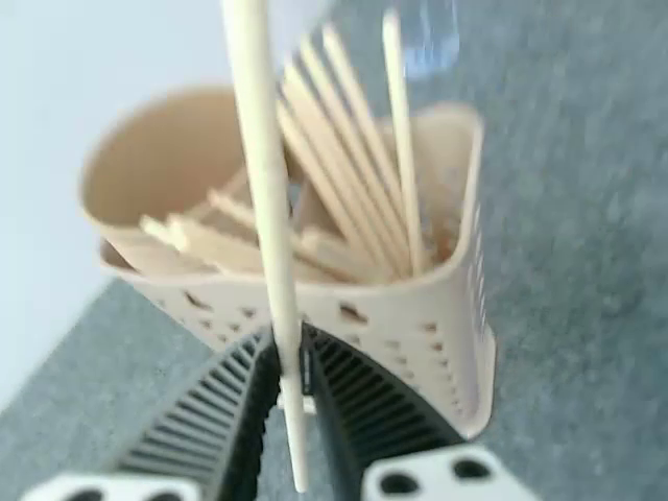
Which one is more in the foreground, the basket located at x=418, y=334 or point x=39, y=53? Answer in a sentence.
The basket located at x=418, y=334 is the nearer one.
Is point x=650, y=19 further back in the scene than point x=500, y=398?
yes
does point x=95, y=108 sit further than 570 millimetres away from the lens
no
Distance of the basket located at x=418, y=334 relative to point x=39, y=53? Answer in a sentence.
It's about 347 millimetres.
